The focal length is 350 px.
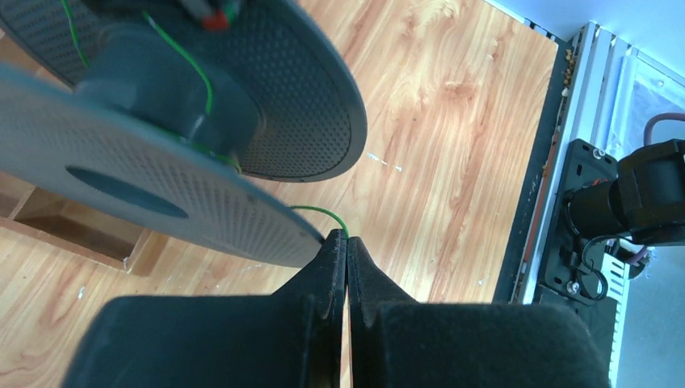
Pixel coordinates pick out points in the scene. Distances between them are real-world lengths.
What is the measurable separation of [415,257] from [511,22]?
1.194 feet

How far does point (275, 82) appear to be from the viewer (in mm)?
151

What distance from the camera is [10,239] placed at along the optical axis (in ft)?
0.917

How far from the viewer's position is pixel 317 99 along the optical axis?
15.5 cm

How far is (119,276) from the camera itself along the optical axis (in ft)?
0.954

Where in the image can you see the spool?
(161, 190)

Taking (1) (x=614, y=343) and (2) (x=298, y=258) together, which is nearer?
(2) (x=298, y=258)

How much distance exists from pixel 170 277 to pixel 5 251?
12.6 centimetres

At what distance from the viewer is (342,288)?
0.092 metres

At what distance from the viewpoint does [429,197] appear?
14.95 inches

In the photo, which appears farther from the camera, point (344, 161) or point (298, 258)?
point (344, 161)

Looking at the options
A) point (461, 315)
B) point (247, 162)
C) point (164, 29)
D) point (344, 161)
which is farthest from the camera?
point (247, 162)

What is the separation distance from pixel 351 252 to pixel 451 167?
307 mm

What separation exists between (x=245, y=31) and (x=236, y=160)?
0.061 m

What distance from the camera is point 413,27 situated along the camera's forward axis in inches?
17.17

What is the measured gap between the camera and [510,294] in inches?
15.27

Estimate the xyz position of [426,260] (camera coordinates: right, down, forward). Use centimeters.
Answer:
(8.1, 6.5, 36.1)

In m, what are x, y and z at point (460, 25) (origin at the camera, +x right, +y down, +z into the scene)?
(0.147, -0.226, 0.455)
